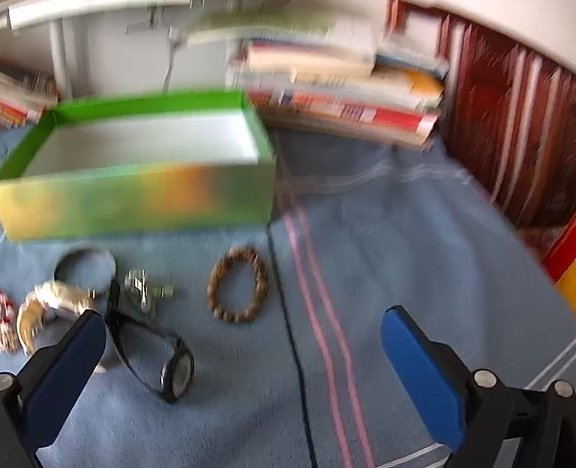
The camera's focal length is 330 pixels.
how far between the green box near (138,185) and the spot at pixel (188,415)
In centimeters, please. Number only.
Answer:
18.5
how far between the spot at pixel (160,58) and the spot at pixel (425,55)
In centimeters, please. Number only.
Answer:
50.3
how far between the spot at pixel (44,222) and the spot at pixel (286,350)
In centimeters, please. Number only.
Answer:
24.6
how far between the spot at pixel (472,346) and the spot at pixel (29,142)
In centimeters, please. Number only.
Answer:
50.4
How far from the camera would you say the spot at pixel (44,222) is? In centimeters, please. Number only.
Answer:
24.6
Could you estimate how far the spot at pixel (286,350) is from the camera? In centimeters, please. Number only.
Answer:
22.4
